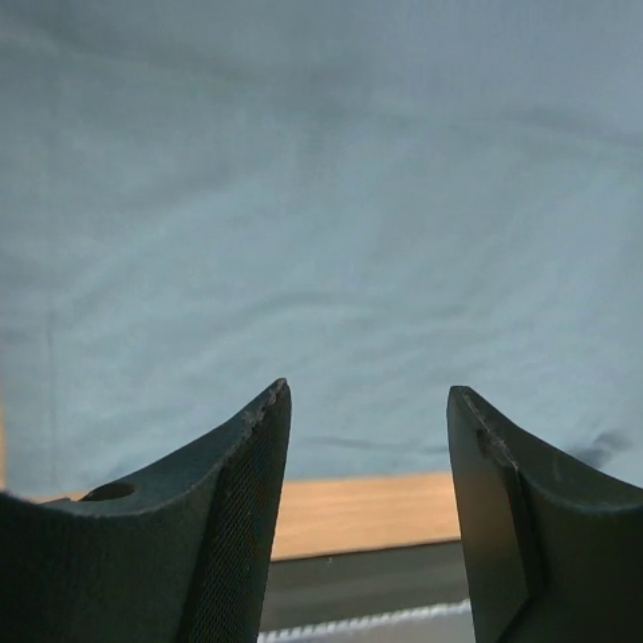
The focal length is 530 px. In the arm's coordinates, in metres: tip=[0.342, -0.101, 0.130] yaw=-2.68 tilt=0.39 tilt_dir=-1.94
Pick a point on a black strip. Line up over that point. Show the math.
Black strip: pixel (346, 586)
Where the gripper would land: (300, 223)
Offset right in the image ≈ 0.012 m
Offset up in the image ≈ -0.342 m
Image right, in the arm's axes = (cos(yaw), sin(yaw)) = (cos(-2.68), sin(-2.68)) = (-0.895, -0.445)
Image up, in the arm's axes = (-sin(yaw), cos(yaw)) = (0.445, -0.895)
Move = offset right × image right + offset up × image up = 0.012 × (-0.895, -0.445) + (-0.342) × (0.445, -0.895) = (-0.163, 0.301) m
Target = tip + move = (0.342, -0.101) + (-0.163, 0.301) = (0.179, 0.200) m
Distance to move = √((-0.163)² + 0.301²) = 0.342 m
Lined up before the move (within 0.02 m)? 0.342 ≥ 0.02, so no
